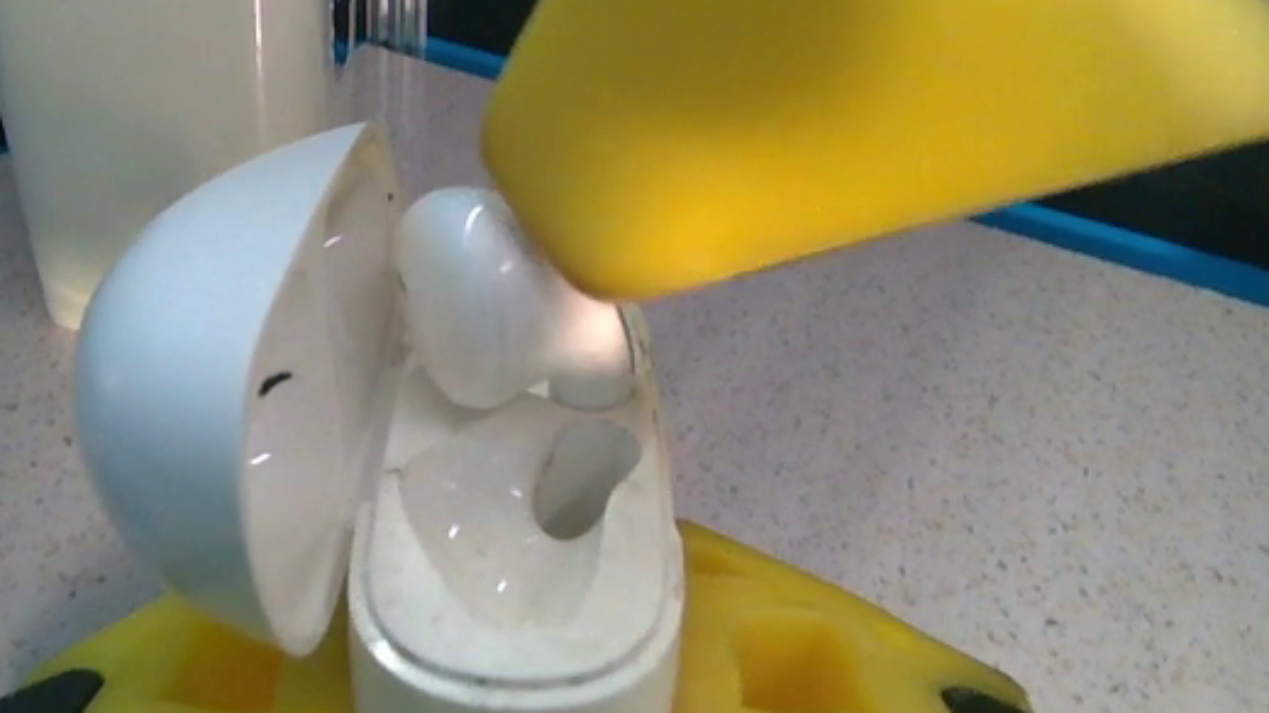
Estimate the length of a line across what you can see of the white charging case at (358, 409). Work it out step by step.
Actual size ≈ 4.2 cm
Endpoints: (150, 226), (675, 689)
Apparent size = √((675 - 150)² + (689 - 226)²) = 700 px
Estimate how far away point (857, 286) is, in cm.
46.8
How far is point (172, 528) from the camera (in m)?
0.048
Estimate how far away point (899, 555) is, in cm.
31.2
